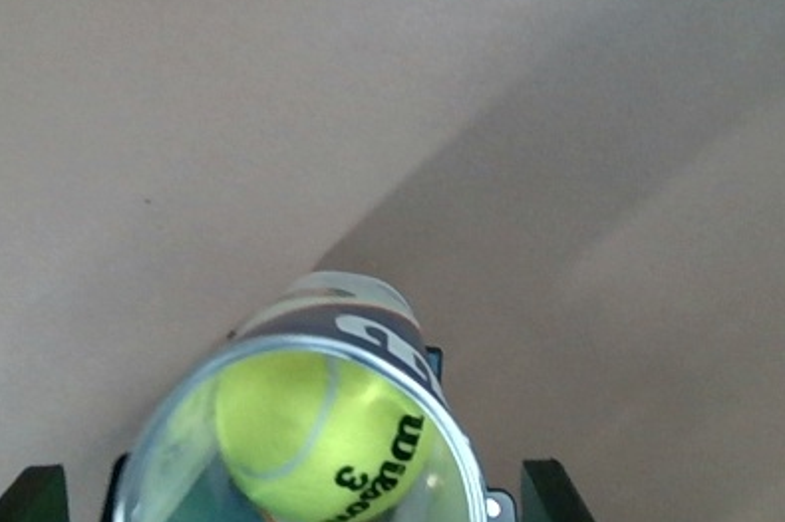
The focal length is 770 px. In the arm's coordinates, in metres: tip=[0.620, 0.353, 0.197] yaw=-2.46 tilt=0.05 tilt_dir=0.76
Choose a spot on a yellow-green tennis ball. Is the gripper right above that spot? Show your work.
Yellow-green tennis ball: pixel (326, 445)
Where the gripper would land: (304, 437)
Offset right in the picture: about 0.005 m
Offset up in the picture: about -0.002 m
Picture right, in the arm's axes = (cos(yaw), sin(yaw)) = (cos(-2.46), sin(-2.46)) = (-0.777, -0.630)
Picture up, in the arm's axes = (-sin(yaw), cos(yaw)) = (0.630, -0.777)
Move = offset right * picture right + offset up * picture up = 0.005 * (-0.777, -0.630) + (-0.002) * (0.630, -0.777) = (-0.005, -0.002) m
Target = tip + move = (0.620, 0.353) + (-0.005, -0.002) = (0.615, 0.351) m
Distance to move = sqrt((-0.005)^2 + (-0.002)^2) = 0.005 m
Lined up (within 0.02 m)? 0.005 < 0.02, so yes
